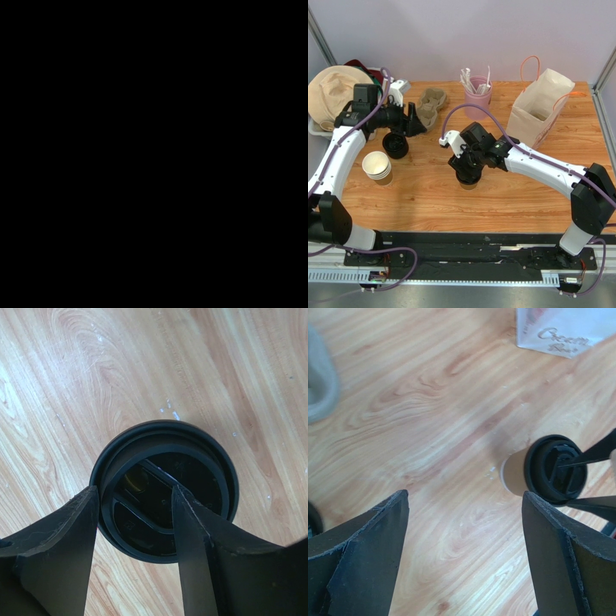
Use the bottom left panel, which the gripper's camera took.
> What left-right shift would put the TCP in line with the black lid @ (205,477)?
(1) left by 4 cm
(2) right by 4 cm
(2) right by 4 cm
